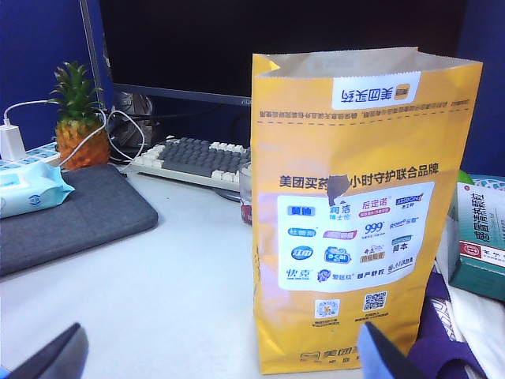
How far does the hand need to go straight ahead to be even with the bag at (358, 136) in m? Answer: 0.151 m
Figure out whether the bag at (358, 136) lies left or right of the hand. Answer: Right
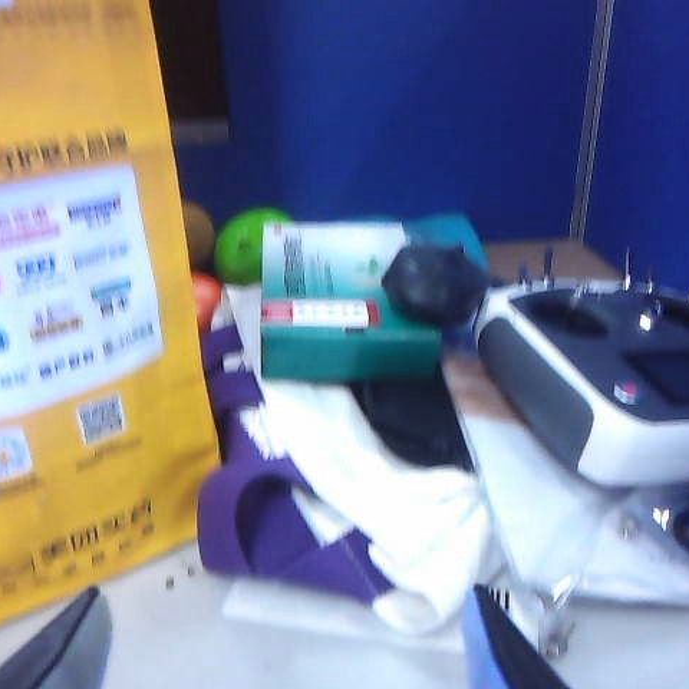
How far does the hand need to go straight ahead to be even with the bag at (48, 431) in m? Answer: 0.151 m
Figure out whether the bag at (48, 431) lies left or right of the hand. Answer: Left
